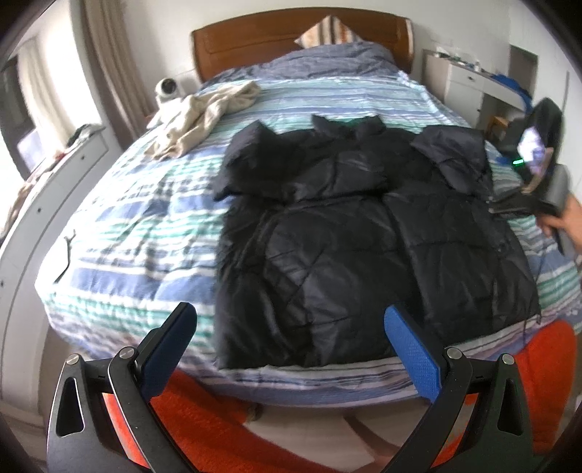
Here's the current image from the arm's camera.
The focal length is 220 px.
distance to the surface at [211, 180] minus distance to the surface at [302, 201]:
140 mm
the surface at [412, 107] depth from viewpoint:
727 mm
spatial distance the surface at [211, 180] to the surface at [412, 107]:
874 mm
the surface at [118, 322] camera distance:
275 mm
